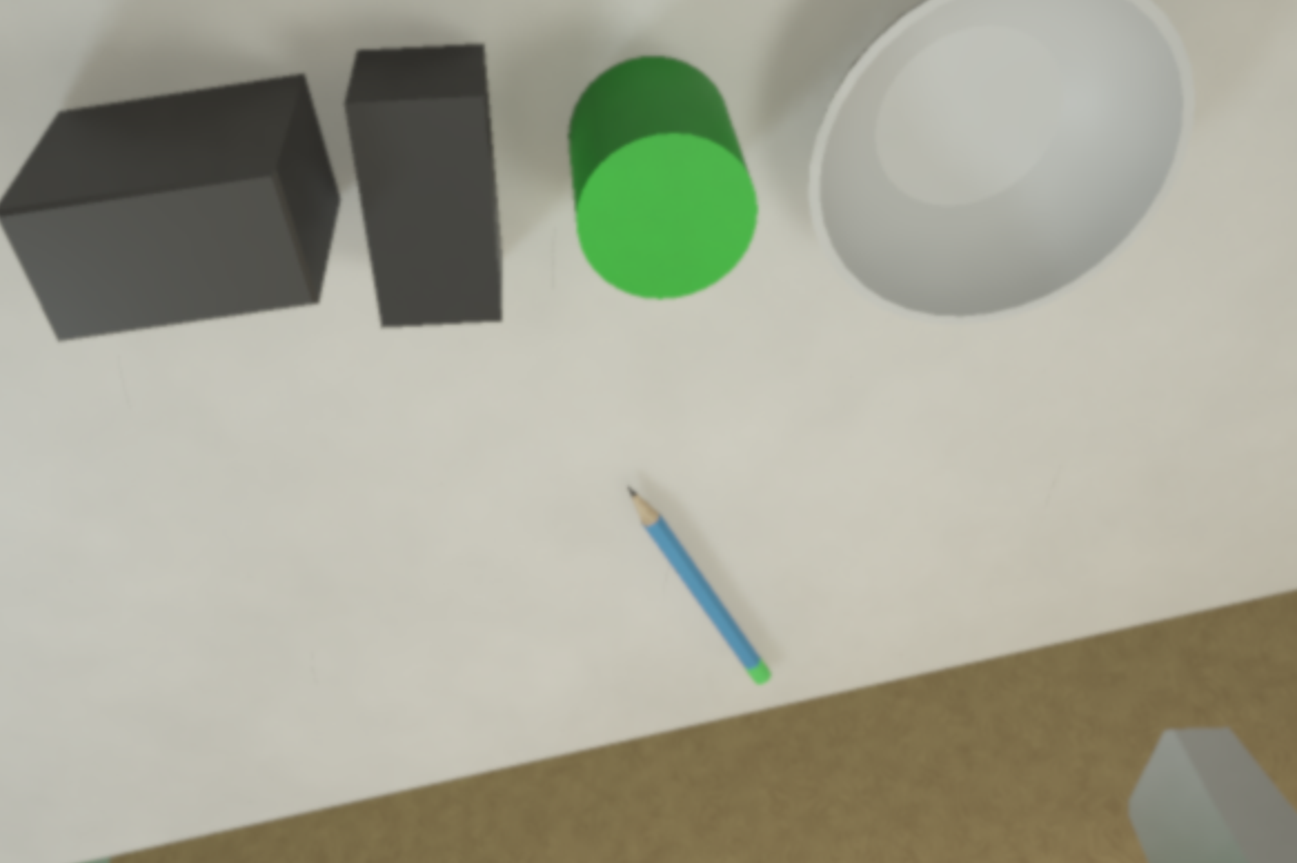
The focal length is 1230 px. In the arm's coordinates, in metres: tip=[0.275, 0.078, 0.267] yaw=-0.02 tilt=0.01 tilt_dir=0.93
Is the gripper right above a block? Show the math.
Block: at (428, 183)
Going straight down, the gripper lands: above the picture
Error right in the picture ≈ -0.025 m
Error up in the picture ≈ -0.066 m
Picture right, in the arm's axes = (cos(yaw), sin(yaw)) = (cos(-0.02), sin(-0.02)) = (1.000, -0.020)
Picture up, in the arm's axes = (-sin(yaw), cos(yaw)) = (0.020, 1.000)
Move = error right × picture right + error up × picture up = -0.025 × (1.000, -0.020) + (-0.066) × (0.020, 1.000) = (-0.026, -0.066) m
Goal = tip + move = (0.275, 0.078) + (-0.026, -0.066) = (0.249, 0.012) m
Distance to move = √((-0.026)² + (-0.066)²) = 0.071 m
Lined up (within 0.02 m)? 0.071 ≥ 0.02, so no
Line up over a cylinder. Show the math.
Cylinder: at (659, 179)
Going straight down, the gripper lands: above the picture
Error right in the picture ≈ 0.036 m
Error up in the picture ≈ -0.058 m
Picture right, in the arm's axes = (cos(yaw), sin(yaw)) = (cos(-0.02), sin(-0.02)) = (1.000, -0.020)
Picture up, in the arm's axes = (-sin(yaw), cos(yaw)) = (0.020, 1.000)
Move = error right × picture right + error up × picture up = 0.036 × (1.000, -0.020) + (-0.058) × (0.020, 1.000) = (0.035, -0.059) m
Goal = tip + move = (0.275, 0.078) + (0.035, -0.059) = (0.310, 0.019) m
Distance to move = √(0.035² + (-0.059)²) = 0.069 m
Lined up already (within 0.02 m)? 0.069 ≥ 0.02, so no
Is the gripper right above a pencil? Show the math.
Pencil: at (701, 590)
Going straight down, the gripper lands: above the picture
Error right in the picture ≈ 0.066 m
Error up in the picture ≈ -0.253 m
Picture right, in the arm's axes = (cos(yaw), sin(yaw)) = (cos(-0.02), sin(-0.02)) = (1.000, -0.020)
Picture up, in the arm's axes = (-sin(yaw), cos(yaw)) = (0.020, 1.000)
Move = error right × picture right + error up × picture up = 0.066 × (1.000, -0.020) + (-0.253) × (0.020, 1.000) = (0.061, -0.254) m
Goal = tip + move = (0.275, 0.078) + (0.061, -0.254) = (0.336, -0.176) m
Distance to move = √(0.061² + (-0.254)²) = 0.261 m
Lined up (within 0.02 m)? 0.261 ≥ 0.02, so no
